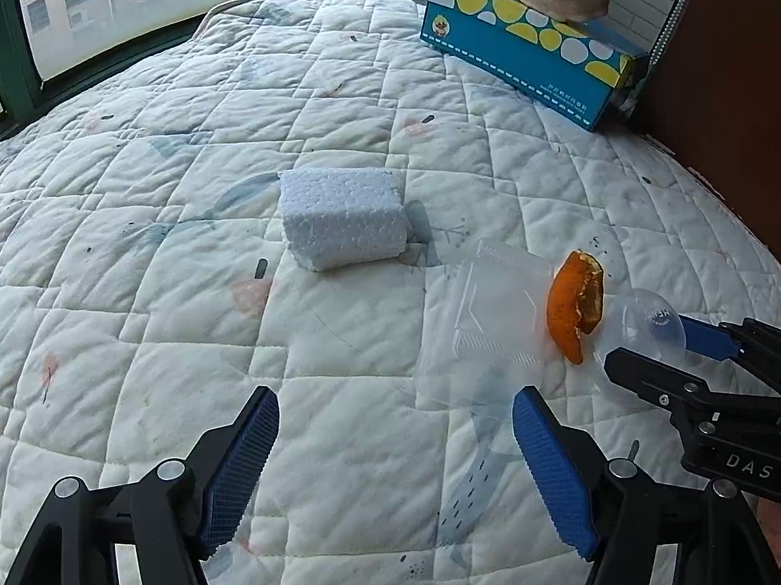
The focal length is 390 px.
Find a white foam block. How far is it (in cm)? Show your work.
Position in the image: (340, 228)
Edge pixels: (283, 225), (401, 203)
Apparent size = sqrt((401 - 283)^2 + (225 - 203)^2) = 120 px
True size ≈ 6.1 cm
Distance = focal length * true size / apparent size = 390 * 6.1 / 120 = 19.8 cm
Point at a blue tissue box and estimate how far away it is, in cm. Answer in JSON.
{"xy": [527, 49], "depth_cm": 30.4}
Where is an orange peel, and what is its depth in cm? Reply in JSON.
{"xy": [574, 305], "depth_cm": 16.1}
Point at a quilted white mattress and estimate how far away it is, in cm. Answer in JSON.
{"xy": [138, 305], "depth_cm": 17.4}
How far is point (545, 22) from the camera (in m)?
0.272
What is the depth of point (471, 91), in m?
0.327
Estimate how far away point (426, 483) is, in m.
0.149
